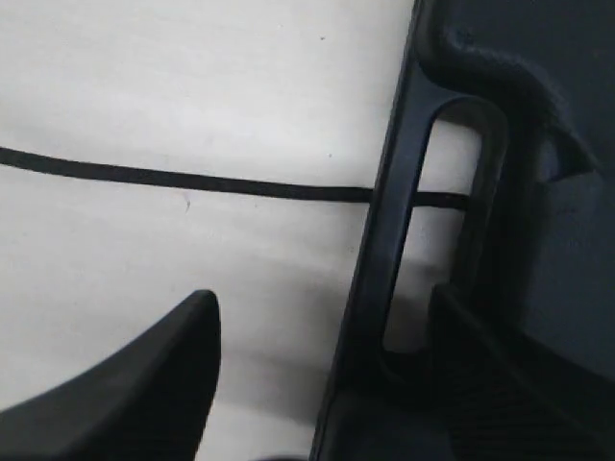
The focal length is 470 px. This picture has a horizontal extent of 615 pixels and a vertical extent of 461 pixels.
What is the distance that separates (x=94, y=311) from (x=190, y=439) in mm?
124

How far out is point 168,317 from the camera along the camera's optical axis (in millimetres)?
99

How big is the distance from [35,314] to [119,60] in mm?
113

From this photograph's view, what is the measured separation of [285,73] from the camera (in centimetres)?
20.1

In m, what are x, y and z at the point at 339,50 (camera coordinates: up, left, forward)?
(0.067, -0.014, 0.199)

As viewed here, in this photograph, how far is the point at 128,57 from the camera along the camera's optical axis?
0.658ft

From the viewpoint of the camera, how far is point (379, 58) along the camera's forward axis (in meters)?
0.197

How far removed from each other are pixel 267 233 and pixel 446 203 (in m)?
0.075

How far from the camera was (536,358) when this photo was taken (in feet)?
0.263

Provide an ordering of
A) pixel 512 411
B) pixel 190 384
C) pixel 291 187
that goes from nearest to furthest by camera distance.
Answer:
1. pixel 512 411
2. pixel 190 384
3. pixel 291 187

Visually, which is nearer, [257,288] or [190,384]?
[190,384]

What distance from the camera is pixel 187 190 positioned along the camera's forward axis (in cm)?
20.2

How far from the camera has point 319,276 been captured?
0.662 feet

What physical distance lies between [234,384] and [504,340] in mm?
143

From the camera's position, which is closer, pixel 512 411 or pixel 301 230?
pixel 512 411

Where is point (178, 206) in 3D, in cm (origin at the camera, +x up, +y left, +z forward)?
(0.2, 5.5, 20.3)

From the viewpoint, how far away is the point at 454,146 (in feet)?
0.618

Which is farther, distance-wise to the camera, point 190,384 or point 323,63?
point 323,63

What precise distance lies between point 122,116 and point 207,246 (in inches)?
2.59

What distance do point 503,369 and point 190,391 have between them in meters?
0.060

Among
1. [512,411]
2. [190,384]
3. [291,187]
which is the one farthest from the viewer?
[291,187]

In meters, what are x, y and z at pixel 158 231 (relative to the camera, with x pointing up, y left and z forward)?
(-0.009, 0.063, 0.203)

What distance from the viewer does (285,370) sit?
203 mm
